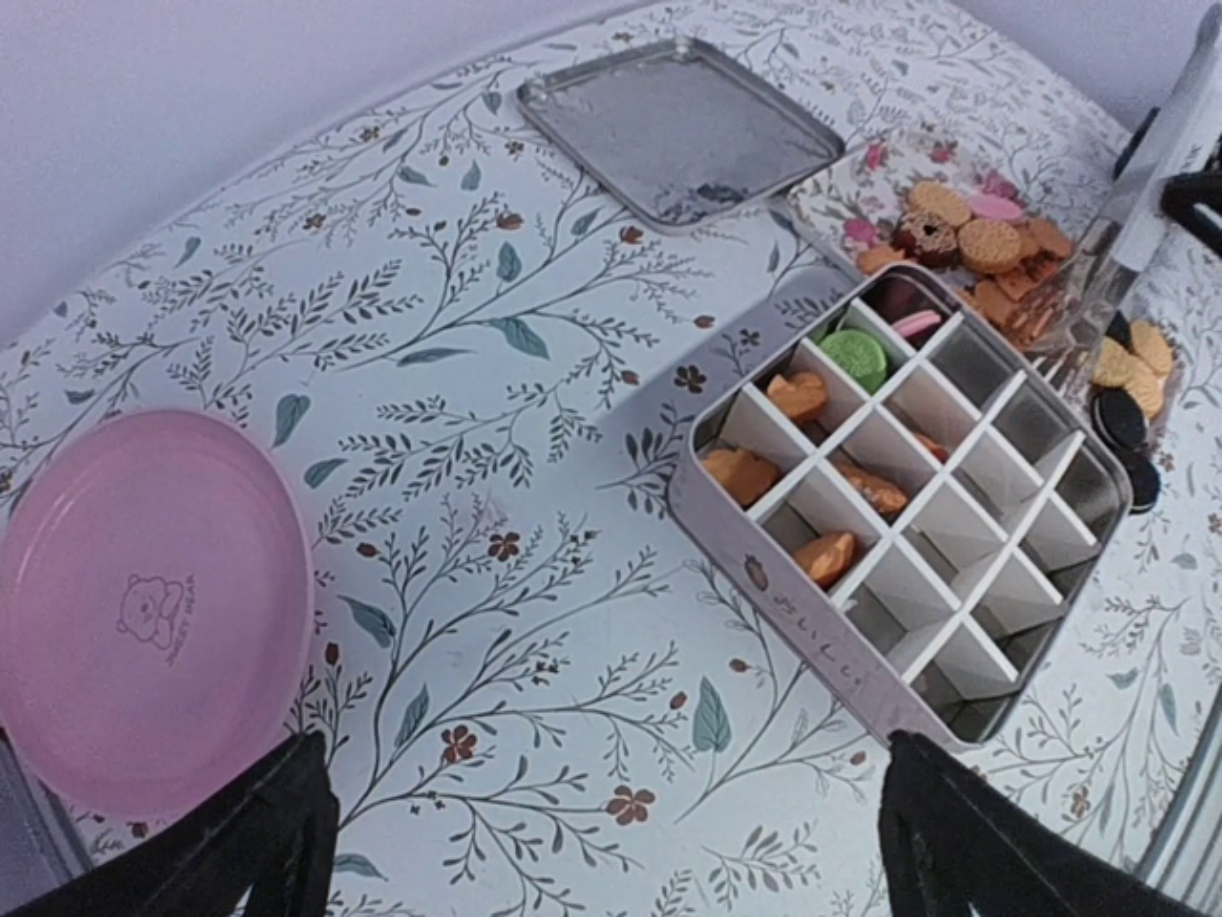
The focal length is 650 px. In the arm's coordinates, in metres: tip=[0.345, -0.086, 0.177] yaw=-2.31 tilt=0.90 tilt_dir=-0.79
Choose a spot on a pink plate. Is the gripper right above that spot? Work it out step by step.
Pink plate: pixel (159, 577)
Where the gripper would land: (579, 758)
Offset right in the image ≈ -0.207 m
Offset up in the image ≈ 0.064 m
Image right, in the arm's axes = (cos(yaw), sin(yaw)) = (cos(-2.31), sin(-2.31)) = (-0.674, -0.739)
Image up, in the arm's axes = (-sin(yaw), cos(yaw)) = (0.739, -0.674)
Move = offset right × image right + offset up × image up = -0.207 × (-0.674, -0.739) + 0.064 × (0.739, -0.674) = (0.187, 0.110) m
Target = tip + move = (0.345, -0.086) + (0.187, 0.110) = (0.532, 0.024) m
Length of the move = √(0.187² + 0.110²) = 0.217 m
Lined up (within 0.02 m)? 0.217 ≥ 0.02, so no
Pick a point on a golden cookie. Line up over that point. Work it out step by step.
Golden cookie: pixel (930, 195)
Where the gripper would land: (579, 758)
Offset right in the image ≈ 0.242 m
Offset up in the image ≈ 0.343 m
Image right, in the arm's axes = (cos(yaw), sin(yaw)) = (cos(-2.31), sin(-2.31)) = (-0.674, -0.739)
Image up, in the arm's axes = (-sin(yaw), cos(yaw)) = (0.739, -0.674)
Move = offset right × image right + offset up × image up = 0.242 × (-0.674, -0.739) + 0.343 × (0.739, -0.674) = (0.090, -0.410) m
Target = tip + move = (0.345, -0.086) + (0.090, -0.410) = (0.435, -0.496) m
Length of the move = √(0.090² + (-0.410)²) = 0.420 m
Lined up already (within 0.02 m)? 0.420 ≥ 0.02, so no
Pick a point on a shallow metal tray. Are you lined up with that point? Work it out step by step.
Shallow metal tray: pixel (680, 132)
Where the gripper would land: (579, 758)
Offset right in the image ≈ 0.064 m
Offset up in the image ≈ 0.391 m
Image right, in the arm's axes = (cos(yaw), sin(yaw)) = (cos(-2.31), sin(-2.31)) = (-0.674, -0.739)
Image up, in the arm's axes = (-sin(yaw), cos(yaw)) = (0.739, -0.674)
Move = offset right × image right + offset up × image up = 0.064 × (-0.674, -0.739) + 0.391 × (0.739, -0.674) = (0.246, -0.311) m
Target = tip + move = (0.345, -0.086) + (0.246, -0.311) = (0.591, -0.397) m
Length of the move = √(0.246² + (-0.311)²) = 0.397 m
Lined up (within 0.02 m)? 0.397 ≥ 0.02, so no
